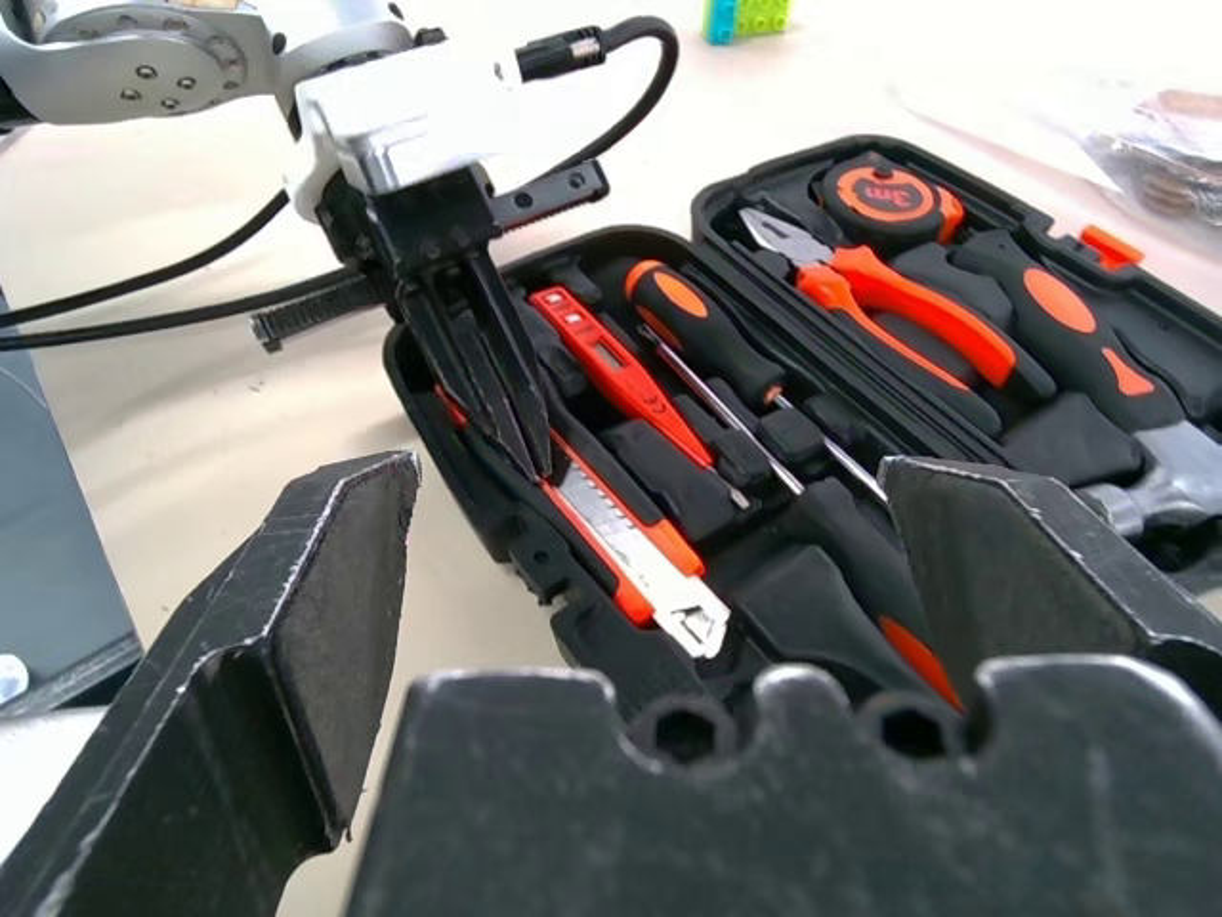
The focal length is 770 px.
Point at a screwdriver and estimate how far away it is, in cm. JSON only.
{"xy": [617, 373], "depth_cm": 27.8}
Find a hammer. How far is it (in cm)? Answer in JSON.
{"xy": [1083, 354], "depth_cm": 28.5}
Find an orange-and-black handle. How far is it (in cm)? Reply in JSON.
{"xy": [1058, 325], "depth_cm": 29.3}
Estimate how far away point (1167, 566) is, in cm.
23.8
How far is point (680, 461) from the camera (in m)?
0.26
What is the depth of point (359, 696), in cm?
7.5
